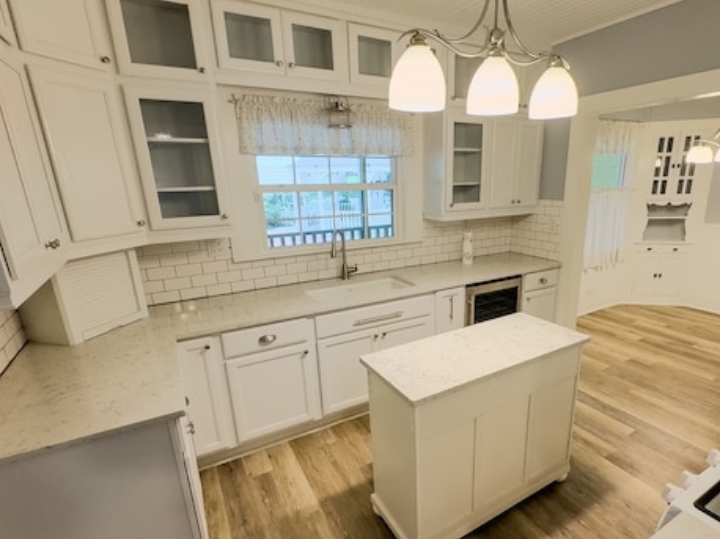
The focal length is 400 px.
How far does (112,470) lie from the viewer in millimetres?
1381

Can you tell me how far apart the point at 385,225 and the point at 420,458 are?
6.75 ft

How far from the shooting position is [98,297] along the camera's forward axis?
2.16 m

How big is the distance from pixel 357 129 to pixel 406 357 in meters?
1.78

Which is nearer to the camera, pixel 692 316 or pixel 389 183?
pixel 389 183

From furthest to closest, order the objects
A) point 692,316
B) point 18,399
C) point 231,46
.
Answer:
point 692,316
point 231,46
point 18,399

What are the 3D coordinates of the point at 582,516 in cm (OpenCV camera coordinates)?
(112, 124, 179)

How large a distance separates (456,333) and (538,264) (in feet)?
5.72

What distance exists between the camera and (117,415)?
1425 millimetres

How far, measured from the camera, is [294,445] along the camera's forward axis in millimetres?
2564

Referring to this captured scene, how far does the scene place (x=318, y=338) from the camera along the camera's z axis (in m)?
2.45

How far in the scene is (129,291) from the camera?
2322 mm

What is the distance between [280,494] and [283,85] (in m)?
2.35

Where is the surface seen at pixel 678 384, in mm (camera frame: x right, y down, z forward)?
(2613, 941, 2895)

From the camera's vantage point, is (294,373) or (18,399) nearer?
(18,399)

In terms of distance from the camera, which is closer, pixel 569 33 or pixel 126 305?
pixel 126 305

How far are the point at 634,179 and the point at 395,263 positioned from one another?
11.3ft

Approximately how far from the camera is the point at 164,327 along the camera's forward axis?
222 cm

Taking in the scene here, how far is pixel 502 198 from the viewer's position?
335cm

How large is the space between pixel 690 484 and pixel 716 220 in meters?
5.09

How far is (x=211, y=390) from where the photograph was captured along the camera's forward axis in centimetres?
224

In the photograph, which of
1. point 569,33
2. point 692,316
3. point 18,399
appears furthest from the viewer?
point 692,316

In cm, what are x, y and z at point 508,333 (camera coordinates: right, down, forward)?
(76, 33, 192)
